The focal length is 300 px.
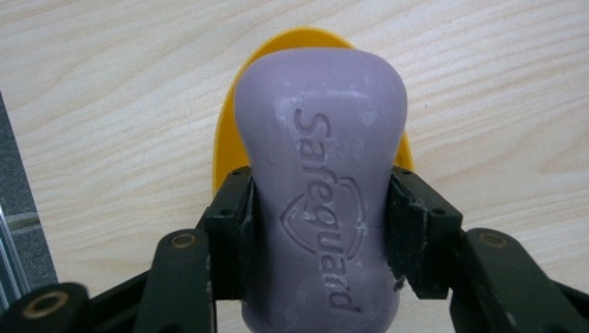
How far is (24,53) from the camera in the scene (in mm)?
171

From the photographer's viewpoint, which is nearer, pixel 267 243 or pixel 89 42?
pixel 267 243

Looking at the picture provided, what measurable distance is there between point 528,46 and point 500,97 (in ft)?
0.103

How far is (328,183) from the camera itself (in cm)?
7.2

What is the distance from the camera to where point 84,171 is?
0.573ft

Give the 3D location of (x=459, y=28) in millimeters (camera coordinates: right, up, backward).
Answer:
(91, 76, -165)

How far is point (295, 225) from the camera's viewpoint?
0.244 ft

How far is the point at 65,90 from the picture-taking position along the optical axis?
173 millimetres

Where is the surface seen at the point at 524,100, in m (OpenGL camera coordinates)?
(0.128, 0.037, -0.166)

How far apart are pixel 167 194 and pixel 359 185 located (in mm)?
136

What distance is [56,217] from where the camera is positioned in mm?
177

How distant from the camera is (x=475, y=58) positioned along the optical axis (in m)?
0.166

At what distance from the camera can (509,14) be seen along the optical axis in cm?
16.4

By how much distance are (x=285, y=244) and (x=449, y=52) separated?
0.495 ft

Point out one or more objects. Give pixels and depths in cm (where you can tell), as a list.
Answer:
- purple soap bar (320, 188): 7.2 cm
- yellow dish (225, 147)

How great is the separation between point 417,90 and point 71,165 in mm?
203

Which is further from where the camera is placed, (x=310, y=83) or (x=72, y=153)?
(x=72, y=153)

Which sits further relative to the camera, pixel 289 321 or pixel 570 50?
pixel 570 50
